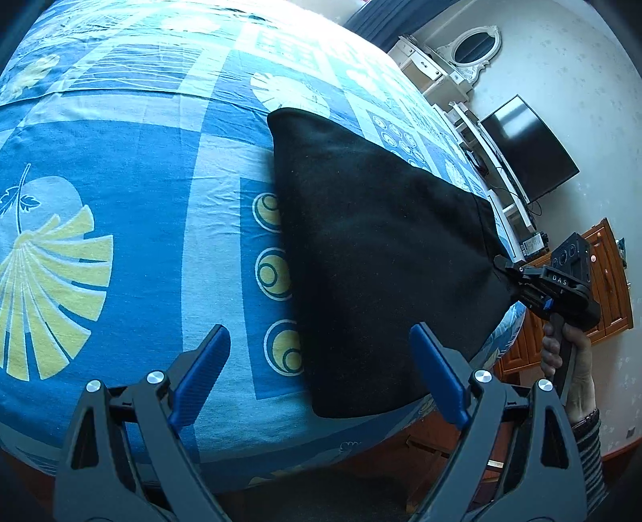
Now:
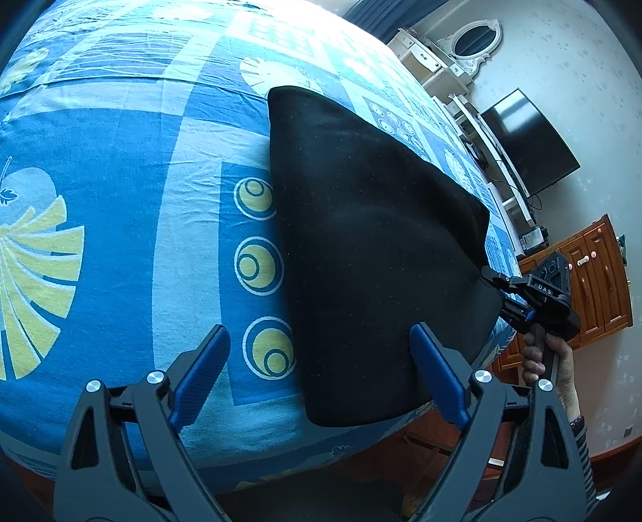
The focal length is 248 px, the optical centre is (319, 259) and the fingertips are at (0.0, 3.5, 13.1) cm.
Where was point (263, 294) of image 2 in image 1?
[281, 300]
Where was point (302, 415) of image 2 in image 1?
[311, 410]
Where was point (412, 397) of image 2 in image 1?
[415, 389]
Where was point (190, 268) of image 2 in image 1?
[216, 276]
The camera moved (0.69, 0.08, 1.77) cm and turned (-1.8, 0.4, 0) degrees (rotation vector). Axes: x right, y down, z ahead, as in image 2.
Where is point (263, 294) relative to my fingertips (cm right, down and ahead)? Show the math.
Match in image 1: (281, 300)
Lens distortion: too large to triangulate
Depth by eye ≈ 13.8 cm
Right of the camera ≈ -3.3 cm
Down from the camera ≈ 2.0 cm
Offset = (right, down, depth) - fingertips = (-3.3, 2.0, 13.8) - (0.0, 3.5, 13.1) = (-3.3, -1.5, 0.7) cm
Between the fingers? maybe
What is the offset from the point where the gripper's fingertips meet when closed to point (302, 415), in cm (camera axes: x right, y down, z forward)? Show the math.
Match in image 1: (311, 410)
Lens distortion: too large to triangulate
Depth by eye ≈ 12.0 cm
Right of the camera ≈ -1.0 cm
Down from the camera ≈ 8.9 cm
Offset = (right, down, depth) - fingertips = (-1.0, 8.9, 12.0) - (0.0, 3.5, 13.1) = (-1.0, 5.4, -1.1) cm
Between the fingers? no
